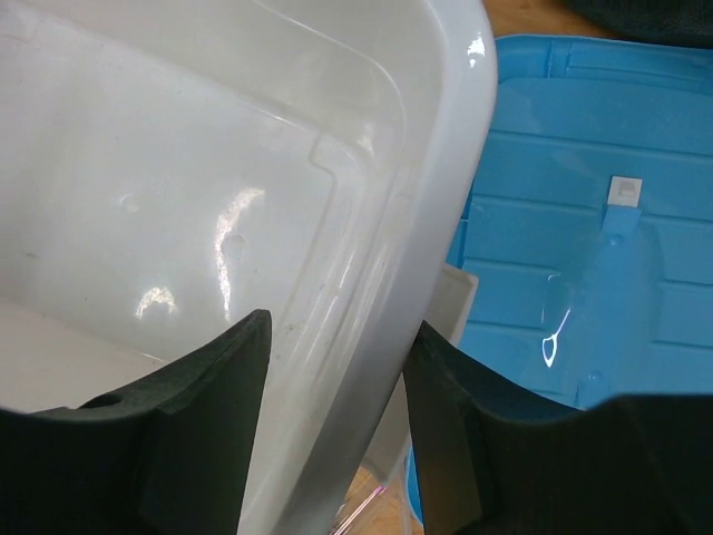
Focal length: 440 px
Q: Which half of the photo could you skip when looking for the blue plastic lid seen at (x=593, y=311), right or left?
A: left
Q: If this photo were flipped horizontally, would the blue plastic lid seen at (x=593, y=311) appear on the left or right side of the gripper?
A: left
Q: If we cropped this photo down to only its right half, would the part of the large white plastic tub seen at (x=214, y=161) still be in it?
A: no
